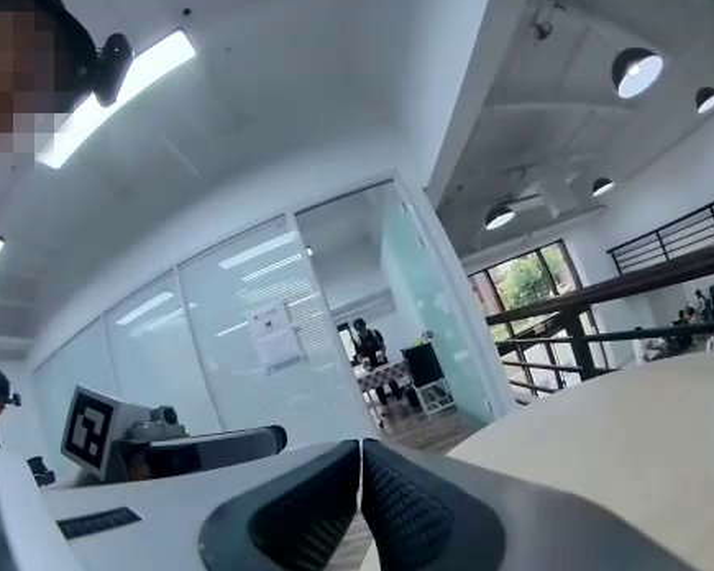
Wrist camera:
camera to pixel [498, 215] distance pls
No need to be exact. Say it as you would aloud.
Three hundred forty-five centimetres.
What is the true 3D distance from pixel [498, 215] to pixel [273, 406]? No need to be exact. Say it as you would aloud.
Three hundred eighty-four centimetres.
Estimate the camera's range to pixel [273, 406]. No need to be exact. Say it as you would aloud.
One hundred sixty-four centimetres.
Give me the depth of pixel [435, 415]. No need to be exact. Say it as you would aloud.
Two hundred seventy-four centimetres.
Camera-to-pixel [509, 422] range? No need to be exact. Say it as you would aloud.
Fifty-nine centimetres.
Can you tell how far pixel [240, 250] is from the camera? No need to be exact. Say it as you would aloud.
One hundred ninety centimetres.
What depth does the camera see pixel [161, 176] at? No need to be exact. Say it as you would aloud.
Two hundred ten centimetres.
